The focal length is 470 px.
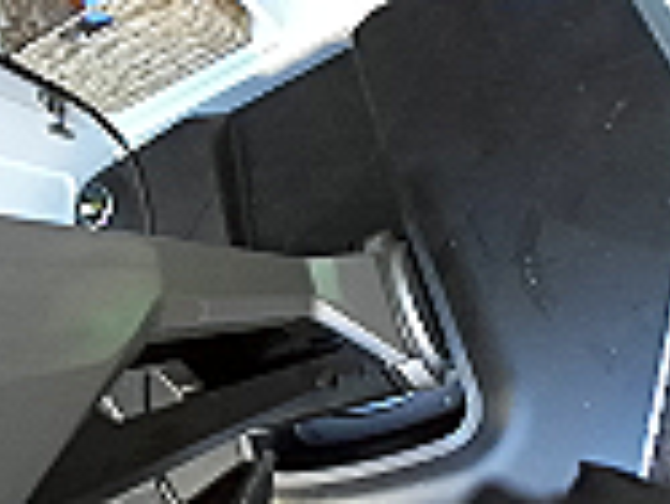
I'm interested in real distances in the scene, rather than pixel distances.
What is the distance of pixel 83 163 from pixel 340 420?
630mm

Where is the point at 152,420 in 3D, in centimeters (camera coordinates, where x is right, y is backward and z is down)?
(-5.9, -15.1, 5.5)

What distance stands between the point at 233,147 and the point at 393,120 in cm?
21.7

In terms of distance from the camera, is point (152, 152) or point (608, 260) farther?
point (152, 152)

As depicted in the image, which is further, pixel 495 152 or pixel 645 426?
pixel 495 152

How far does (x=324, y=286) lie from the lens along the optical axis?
0.267m

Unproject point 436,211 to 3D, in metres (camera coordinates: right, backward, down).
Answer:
(0.092, -0.420, -0.036)

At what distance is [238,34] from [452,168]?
1.563 ft

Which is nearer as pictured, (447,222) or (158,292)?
(158,292)

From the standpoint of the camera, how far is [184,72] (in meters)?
0.781

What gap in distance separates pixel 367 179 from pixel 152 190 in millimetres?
269

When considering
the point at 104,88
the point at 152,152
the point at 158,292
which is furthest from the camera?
the point at 104,88

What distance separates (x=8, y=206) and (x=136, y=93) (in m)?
0.278

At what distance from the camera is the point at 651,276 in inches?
13.51

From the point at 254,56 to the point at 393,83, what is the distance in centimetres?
38.6

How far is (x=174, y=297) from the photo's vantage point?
161 millimetres

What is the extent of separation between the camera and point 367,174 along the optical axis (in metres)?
0.490

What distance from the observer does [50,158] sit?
2.435 ft

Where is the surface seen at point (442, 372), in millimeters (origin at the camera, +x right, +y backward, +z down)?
(83, -361, 94)

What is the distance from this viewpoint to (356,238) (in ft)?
1.556

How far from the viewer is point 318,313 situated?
10.33 inches

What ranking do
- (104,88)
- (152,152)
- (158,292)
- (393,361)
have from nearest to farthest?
(158,292), (393,361), (152,152), (104,88)

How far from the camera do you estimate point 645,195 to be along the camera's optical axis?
1.163 ft
